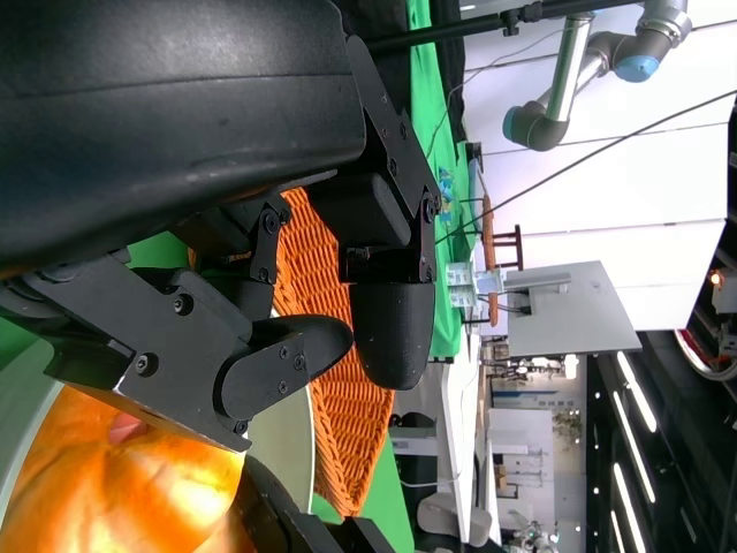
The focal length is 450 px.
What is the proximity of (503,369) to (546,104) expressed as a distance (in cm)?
430.6

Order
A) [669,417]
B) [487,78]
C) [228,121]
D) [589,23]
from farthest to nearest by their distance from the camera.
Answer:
1. [669,417]
2. [487,78]
3. [589,23]
4. [228,121]

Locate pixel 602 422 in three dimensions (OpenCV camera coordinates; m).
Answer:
(2.645, 1.688, 5.196)

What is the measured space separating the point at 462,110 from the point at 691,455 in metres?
5.344

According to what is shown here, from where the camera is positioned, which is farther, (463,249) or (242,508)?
(463,249)

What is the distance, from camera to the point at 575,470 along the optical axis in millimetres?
5321

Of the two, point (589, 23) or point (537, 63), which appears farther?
point (537, 63)

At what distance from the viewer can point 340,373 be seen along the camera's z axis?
19.42 inches

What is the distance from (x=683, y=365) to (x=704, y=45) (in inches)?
174.92

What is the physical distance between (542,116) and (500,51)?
0.518 meters

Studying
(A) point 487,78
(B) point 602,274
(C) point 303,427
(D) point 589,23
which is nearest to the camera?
(C) point 303,427

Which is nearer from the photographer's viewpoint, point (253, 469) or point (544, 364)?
point (253, 469)

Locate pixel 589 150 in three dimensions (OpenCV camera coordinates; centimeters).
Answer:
(89.8, -53.6, 188.2)

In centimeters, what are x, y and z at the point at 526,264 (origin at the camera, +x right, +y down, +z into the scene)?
(70.9, -6.2, 211.3)

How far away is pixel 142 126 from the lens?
0.060 m

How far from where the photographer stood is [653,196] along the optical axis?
72.42 inches

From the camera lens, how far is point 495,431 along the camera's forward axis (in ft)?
17.769

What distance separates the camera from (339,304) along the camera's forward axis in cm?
47.3

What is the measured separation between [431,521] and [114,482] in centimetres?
181.7

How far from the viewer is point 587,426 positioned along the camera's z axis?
5256 mm

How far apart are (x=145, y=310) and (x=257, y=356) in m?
0.028

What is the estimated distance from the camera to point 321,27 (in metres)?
0.085

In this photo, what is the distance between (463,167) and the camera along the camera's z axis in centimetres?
145.0
